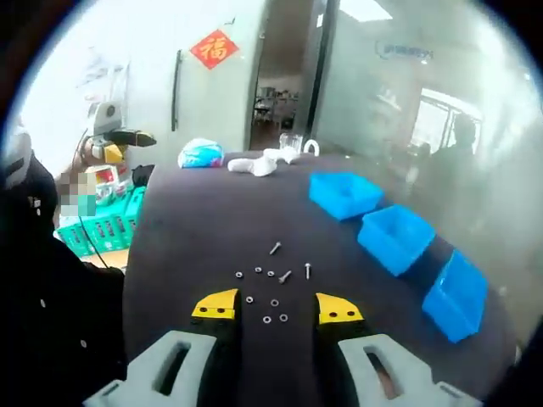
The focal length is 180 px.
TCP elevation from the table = 87mm.
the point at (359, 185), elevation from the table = 33mm.
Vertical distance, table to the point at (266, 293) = 0mm.
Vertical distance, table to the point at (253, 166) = 19mm.
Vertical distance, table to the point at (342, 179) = 38mm.
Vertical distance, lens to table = 201mm.
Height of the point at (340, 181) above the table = 33mm.
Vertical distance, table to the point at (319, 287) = 0mm.
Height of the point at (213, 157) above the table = 32mm.
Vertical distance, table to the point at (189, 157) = 31mm.
